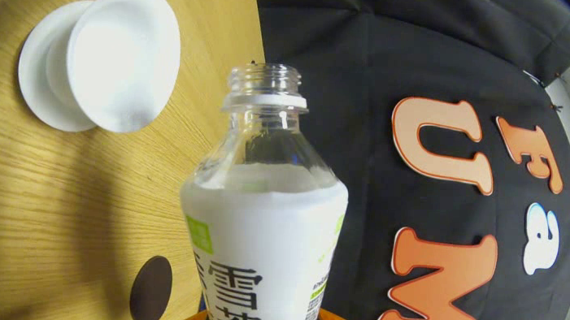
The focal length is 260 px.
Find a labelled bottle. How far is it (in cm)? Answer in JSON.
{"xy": [263, 191], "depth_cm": 6.8}
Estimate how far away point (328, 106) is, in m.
0.603
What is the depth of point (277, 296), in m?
0.079
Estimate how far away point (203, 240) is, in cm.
7.6
